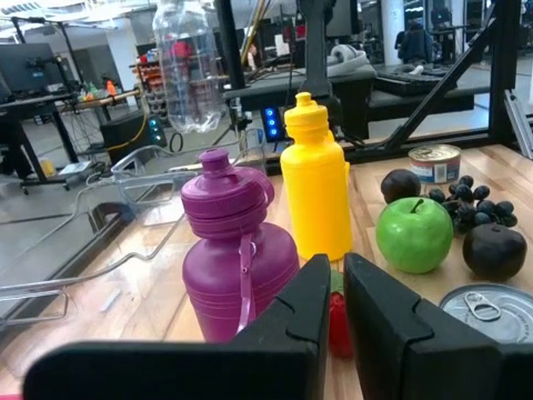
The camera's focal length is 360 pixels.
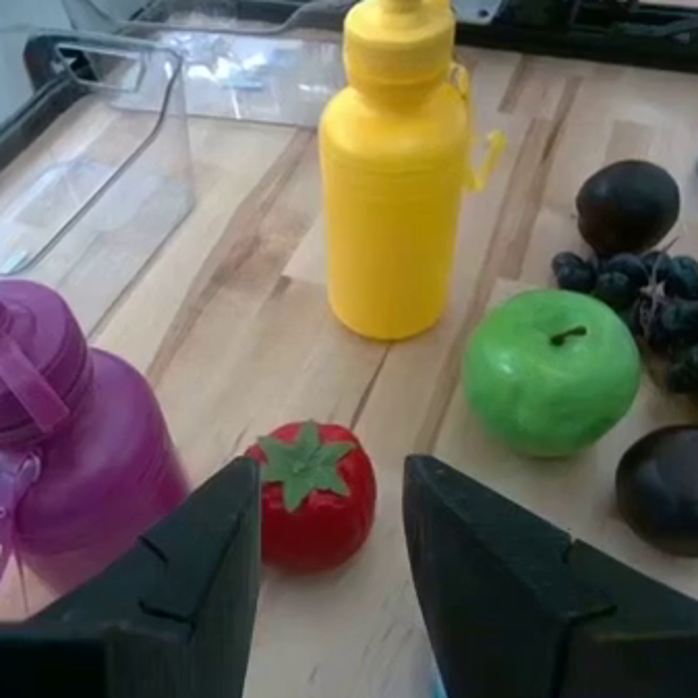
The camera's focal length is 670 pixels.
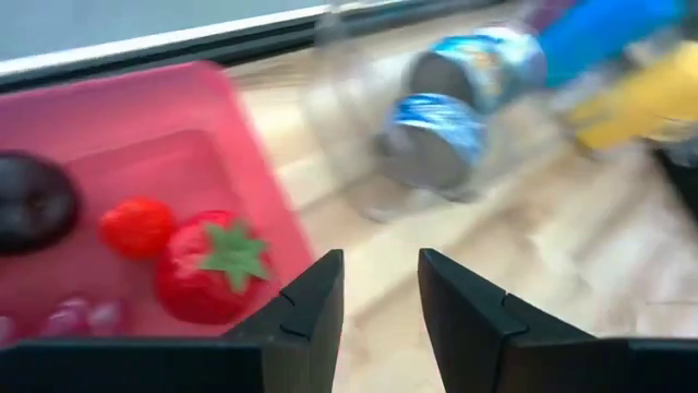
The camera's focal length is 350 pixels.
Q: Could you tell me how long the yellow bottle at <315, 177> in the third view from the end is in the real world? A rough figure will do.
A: That's around 20 centimetres.
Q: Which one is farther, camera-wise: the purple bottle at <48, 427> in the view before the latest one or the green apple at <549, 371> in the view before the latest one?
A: That would be the green apple.
